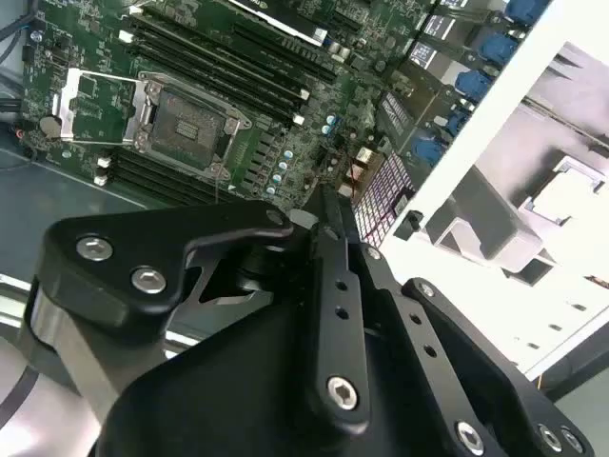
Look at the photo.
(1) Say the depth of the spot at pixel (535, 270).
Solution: 391 mm.
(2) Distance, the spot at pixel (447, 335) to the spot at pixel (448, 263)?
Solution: 355 mm.
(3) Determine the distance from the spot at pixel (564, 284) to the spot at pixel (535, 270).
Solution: 90 mm.
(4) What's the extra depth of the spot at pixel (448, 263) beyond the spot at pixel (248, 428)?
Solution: 376 mm.
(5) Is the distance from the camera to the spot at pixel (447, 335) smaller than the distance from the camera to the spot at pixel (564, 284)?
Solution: Yep.
